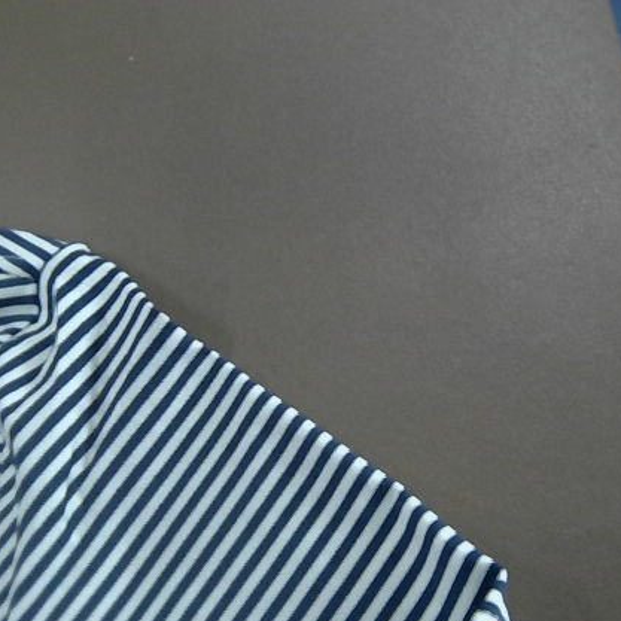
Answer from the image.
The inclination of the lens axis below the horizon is 66°.
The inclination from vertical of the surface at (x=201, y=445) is 86°.
